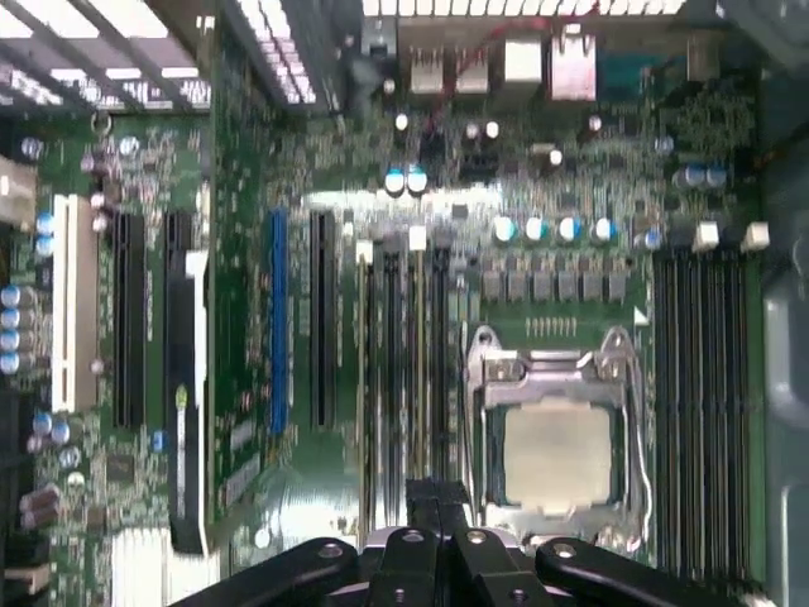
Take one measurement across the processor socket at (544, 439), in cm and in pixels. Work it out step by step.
Real size ≈ 7.0 cm
Endpoints: (473, 439), (642, 439)
Size in pixels = 642 − 473 = 169 px
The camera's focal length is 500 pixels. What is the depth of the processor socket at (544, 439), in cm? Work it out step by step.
Depth = focal length × real size ÷ size in pixels = 500 × 7.0 ÷ 169 = 20.7 cm
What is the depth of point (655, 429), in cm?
21.0
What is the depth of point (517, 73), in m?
0.19
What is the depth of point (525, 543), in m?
0.20
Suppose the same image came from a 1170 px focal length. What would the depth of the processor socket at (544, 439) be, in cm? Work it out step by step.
Depth = focal length × real size ÷ size in pixels = 1170 × 7.0 ÷ 169 = 48.5 cm
